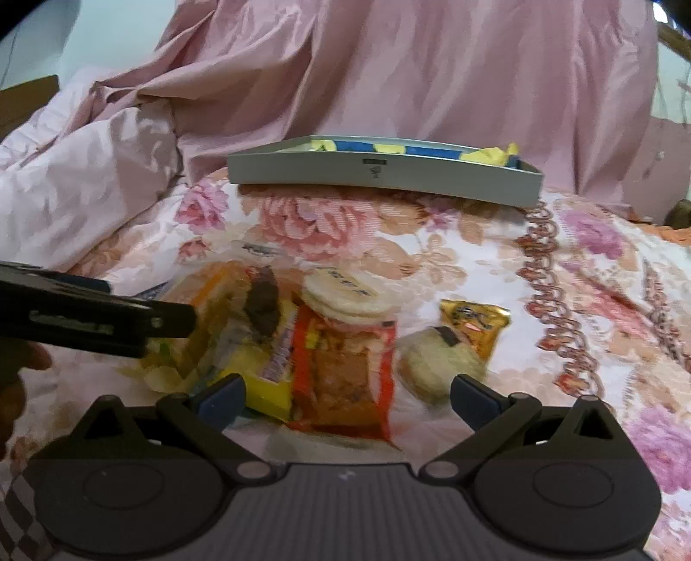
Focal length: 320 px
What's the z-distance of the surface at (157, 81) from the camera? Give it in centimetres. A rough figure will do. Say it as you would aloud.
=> Thirty-three centimetres.
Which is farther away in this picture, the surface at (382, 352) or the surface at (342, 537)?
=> The surface at (382, 352).
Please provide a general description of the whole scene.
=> Several packaged items in clear, red, yellow and gold wrapping are gathered on a surface covered with a floral-patterned cloth. A shallow grey tray containing blue and yellow material lies behind them, with draped pink fabric in the background. A black gripper is visible in the foreground, and part of a hand appears near a black device at the left edge.
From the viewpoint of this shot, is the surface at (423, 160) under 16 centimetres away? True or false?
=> False.
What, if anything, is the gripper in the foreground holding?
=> The gripper does not appear to be holding anything.
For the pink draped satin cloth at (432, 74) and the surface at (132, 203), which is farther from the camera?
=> The pink draped satin cloth at (432, 74).
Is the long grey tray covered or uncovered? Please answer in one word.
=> Uncovered
